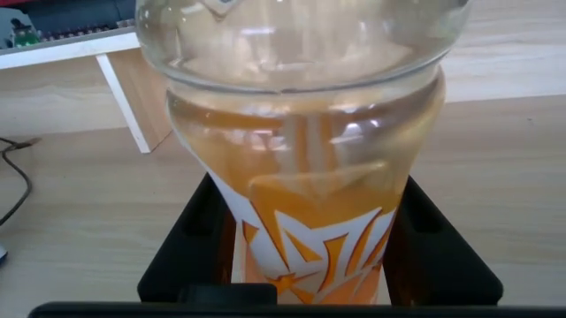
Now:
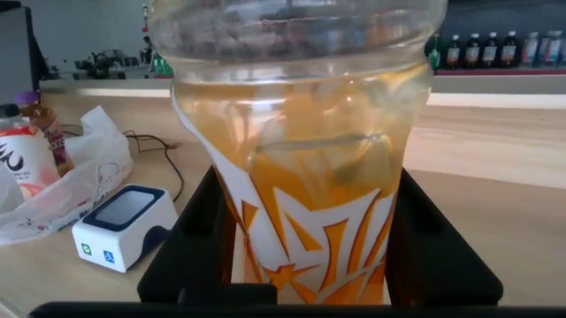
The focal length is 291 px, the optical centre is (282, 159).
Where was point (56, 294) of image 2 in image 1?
out of view
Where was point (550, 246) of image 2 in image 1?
[483, 167]
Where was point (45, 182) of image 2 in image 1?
out of view
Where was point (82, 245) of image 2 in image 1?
out of view
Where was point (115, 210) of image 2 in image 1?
out of view
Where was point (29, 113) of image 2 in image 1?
out of view
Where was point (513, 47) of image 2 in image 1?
out of view
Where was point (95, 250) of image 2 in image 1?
out of view
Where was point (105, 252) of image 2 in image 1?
out of view
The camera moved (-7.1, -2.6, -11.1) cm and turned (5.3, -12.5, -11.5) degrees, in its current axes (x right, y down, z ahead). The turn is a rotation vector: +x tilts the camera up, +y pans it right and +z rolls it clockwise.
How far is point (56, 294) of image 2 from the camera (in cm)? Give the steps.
In image 1: out of view, so can't triangulate
Depth ≈ 36.1 cm
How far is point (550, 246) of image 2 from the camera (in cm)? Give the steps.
In image 1: (483, 167)
Lens distortion: small
Corrected for the turn = (483, 167) rotated by (-5.3, 12.5, 11.5) degrees = (589, 255)
Parallax in x = 589 − 550 = 39 px
Pixels from centre = 589 − 282 = 307 px
Depth = (focal length × move right − pixels from centre × move ahead) / parallax = (291 × (-7.1) − 307 × (-11.1)) / 39 = (-2066.1 − (-3407.7)) / 39 = 1341.6 / 39 = 34.4 cm
